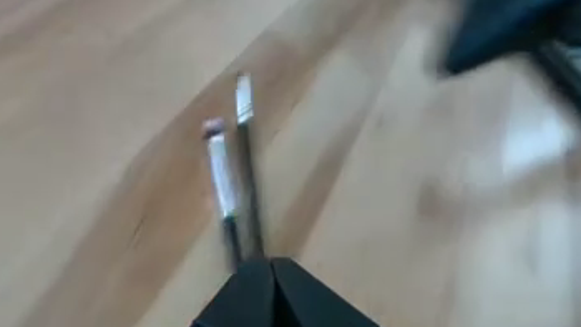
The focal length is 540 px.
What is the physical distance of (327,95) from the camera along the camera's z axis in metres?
0.347

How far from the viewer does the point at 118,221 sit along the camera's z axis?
200mm

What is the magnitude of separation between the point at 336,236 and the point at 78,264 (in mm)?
143

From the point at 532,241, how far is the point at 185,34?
0.317m

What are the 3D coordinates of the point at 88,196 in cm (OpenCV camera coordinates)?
(-7.7, 1.3, 19.6)

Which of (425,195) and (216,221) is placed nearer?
(216,221)

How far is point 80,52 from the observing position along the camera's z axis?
0.228m

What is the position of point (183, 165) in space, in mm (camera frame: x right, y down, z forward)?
(-48, 1, 237)

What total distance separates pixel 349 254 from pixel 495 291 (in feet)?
0.443

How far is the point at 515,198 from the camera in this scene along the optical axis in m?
0.462

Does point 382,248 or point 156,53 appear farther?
point 382,248

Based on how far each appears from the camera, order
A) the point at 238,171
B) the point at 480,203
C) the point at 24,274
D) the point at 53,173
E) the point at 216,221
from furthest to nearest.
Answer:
the point at 480,203 > the point at 238,171 > the point at 216,221 > the point at 53,173 > the point at 24,274

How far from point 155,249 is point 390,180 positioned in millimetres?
183

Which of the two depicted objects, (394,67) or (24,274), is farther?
(394,67)

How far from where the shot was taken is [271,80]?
0.313 metres

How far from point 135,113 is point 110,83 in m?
0.017

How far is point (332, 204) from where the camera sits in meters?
0.295

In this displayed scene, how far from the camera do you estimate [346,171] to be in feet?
1.048

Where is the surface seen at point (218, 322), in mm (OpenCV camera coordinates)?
(-10, 22, 73)

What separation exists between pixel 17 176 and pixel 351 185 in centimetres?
18.9

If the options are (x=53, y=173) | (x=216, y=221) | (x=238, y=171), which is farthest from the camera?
(x=238, y=171)

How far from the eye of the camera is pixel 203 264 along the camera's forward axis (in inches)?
8.57

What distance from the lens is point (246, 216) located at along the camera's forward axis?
0.247 meters
